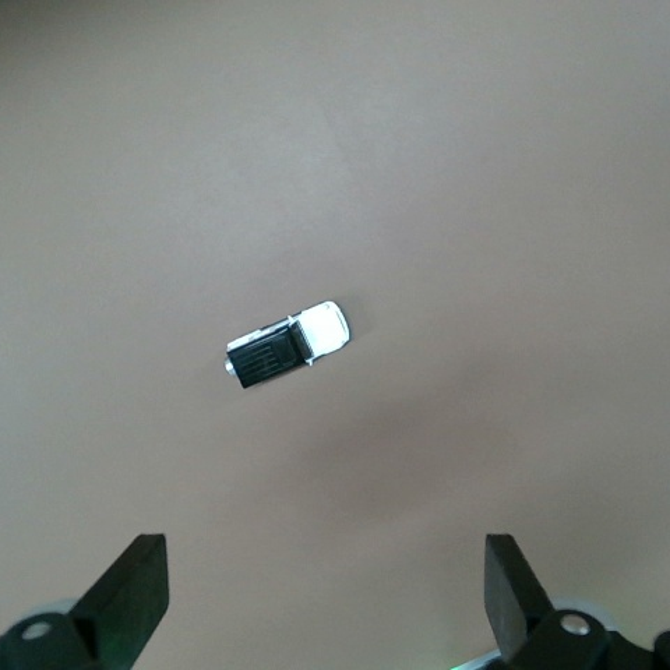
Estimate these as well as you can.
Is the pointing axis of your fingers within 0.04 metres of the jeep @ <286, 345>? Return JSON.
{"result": false}

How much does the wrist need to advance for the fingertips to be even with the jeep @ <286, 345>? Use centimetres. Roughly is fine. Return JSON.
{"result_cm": 39}

